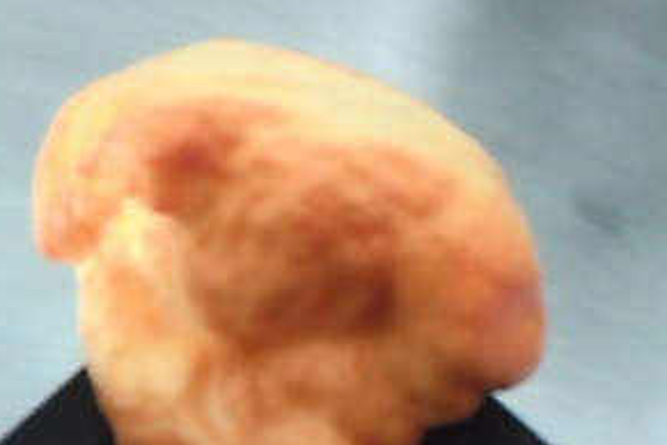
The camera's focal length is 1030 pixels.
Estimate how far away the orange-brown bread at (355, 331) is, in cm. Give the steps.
Real span ≈ 3.9 cm
Endpoints: (104, 412), (536, 274)
Apparent span = √((536 - 104)² + (412 - 274)²) = 454 px
Depth = focal length · real span / apparent span = 1030 · 3.9 / 454 = 8.8 cm
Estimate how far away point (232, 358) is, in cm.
8.4
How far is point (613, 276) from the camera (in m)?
0.19
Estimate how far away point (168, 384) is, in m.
0.08
